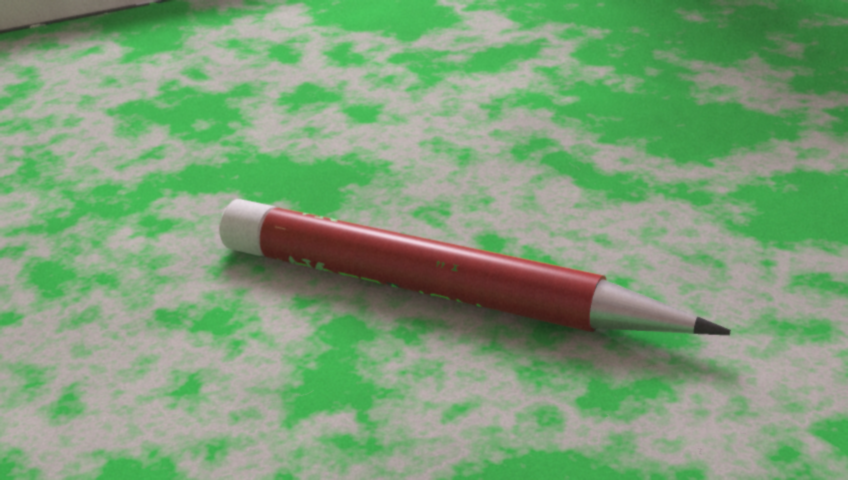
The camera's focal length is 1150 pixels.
camera distance: pixel (121,0) less than the marker @ (451,271)?
(a) Yes
(b) No
b
camera distance: pixel (513,434) less than pixel (212,155)?
(a) Yes
(b) No
a
camera distance: pixel (498,114) less than pixel (683,252)?
(a) No
(b) Yes
a
Check whether the distance from the camera to pixel (837,105) exceeds 80 centimeters.
(a) No
(b) Yes
a
What's the depth of pixel (486,109) in this frame?
(a) 19.4 centimeters
(b) 38.0 centimeters
b
How much distance lies between the marker @ (451,271) and pixel (498,114), point to point?
(a) 11.1 centimeters
(b) 18.5 centimeters
(c) 50.6 centimeters
(d) 30.6 centimeters
a
